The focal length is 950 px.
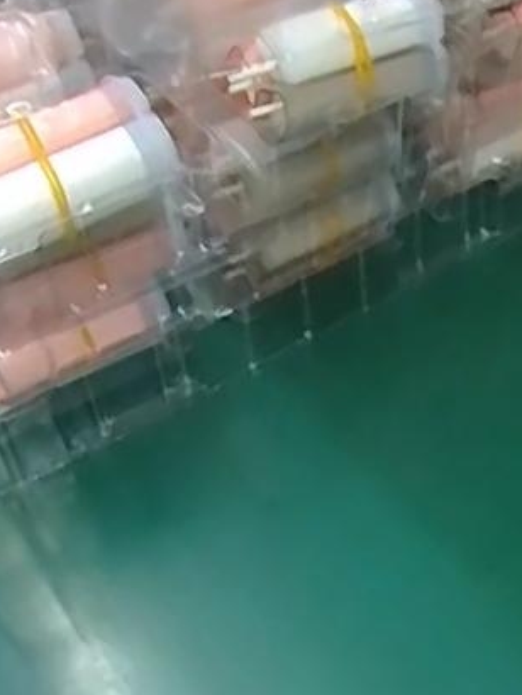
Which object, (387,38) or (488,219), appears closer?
(387,38)

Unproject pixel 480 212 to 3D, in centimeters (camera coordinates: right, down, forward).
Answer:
(8.8, -5.4, 37.4)

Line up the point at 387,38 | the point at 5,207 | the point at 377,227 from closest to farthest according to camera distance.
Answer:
the point at 5,207, the point at 387,38, the point at 377,227

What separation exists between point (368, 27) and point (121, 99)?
0.257 ft

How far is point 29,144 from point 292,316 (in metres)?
0.12

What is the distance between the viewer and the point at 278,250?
337 millimetres

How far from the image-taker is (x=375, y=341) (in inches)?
13.77

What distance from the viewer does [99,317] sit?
0.30 metres

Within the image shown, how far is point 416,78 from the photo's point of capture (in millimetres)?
310

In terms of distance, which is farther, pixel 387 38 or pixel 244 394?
pixel 244 394

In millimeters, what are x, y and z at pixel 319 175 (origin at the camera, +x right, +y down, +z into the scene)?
(20, -59, 325)

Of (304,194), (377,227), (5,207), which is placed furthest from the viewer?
(377,227)

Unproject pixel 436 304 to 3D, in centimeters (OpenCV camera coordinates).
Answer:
(6.7, -1.7, 35.8)

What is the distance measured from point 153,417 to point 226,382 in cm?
2.8

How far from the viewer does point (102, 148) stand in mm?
259

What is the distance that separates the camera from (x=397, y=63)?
302 millimetres

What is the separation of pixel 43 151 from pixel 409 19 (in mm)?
120

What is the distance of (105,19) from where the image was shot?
11.70 inches

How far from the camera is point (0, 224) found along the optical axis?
0.816 ft

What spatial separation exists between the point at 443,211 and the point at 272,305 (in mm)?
90

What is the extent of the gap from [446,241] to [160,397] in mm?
131

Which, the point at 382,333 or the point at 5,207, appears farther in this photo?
the point at 382,333

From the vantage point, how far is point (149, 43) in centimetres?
31.0
